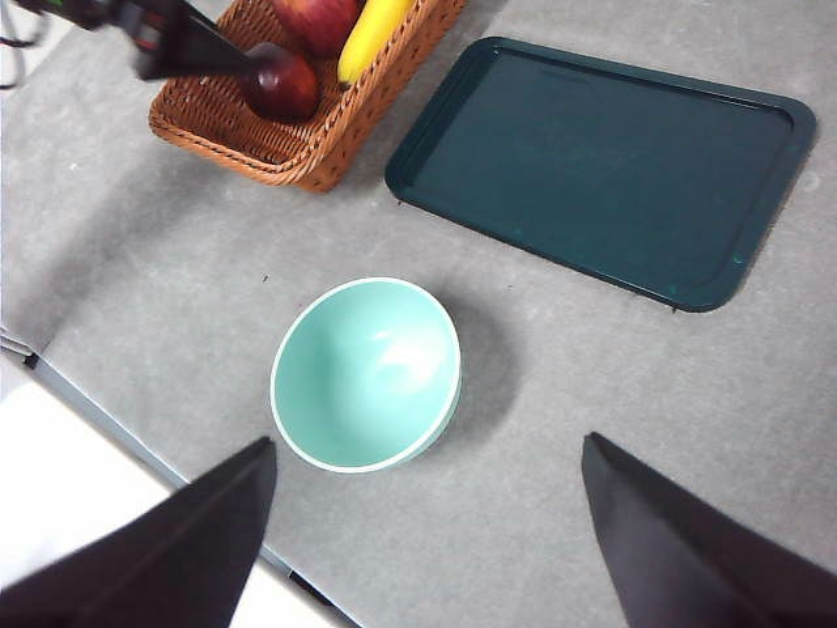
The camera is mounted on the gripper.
how far ahead of the gripper tips is the bowl seen at (368, 374) along its axis
No need to be exact. Reply in plain English.
=> Looks like 248 millimeters.
The gripper needs to line up with the bowl seen at (368, 374); what side-to-side move does that take? No need to be exact. Reply in plain English.
=> 41 millimeters to the left to line up with the bowl seen at (368, 374).
